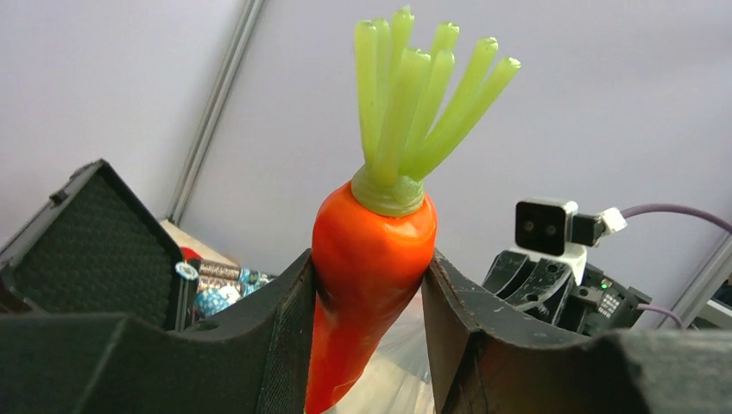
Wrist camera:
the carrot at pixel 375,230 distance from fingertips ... 0.041 meters
